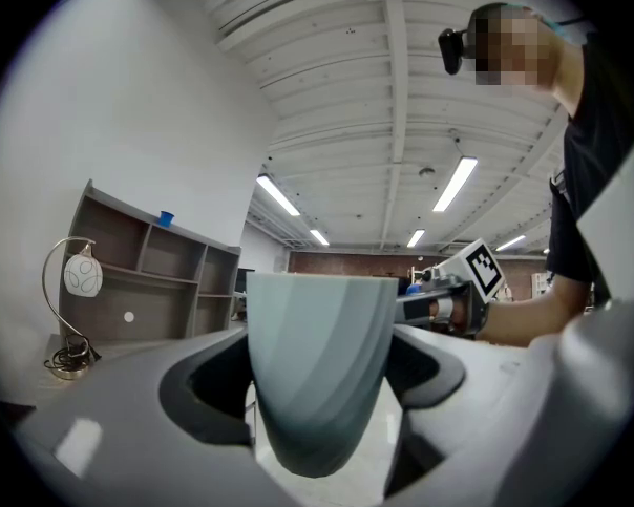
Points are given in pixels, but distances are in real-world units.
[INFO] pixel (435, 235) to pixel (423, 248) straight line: 0.71 m.
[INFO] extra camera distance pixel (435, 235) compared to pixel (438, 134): 2.77 m.
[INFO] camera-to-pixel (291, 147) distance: 1.94 m.
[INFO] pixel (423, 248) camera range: 4.73 m.
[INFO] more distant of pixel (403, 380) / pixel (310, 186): Pixel (310, 186).
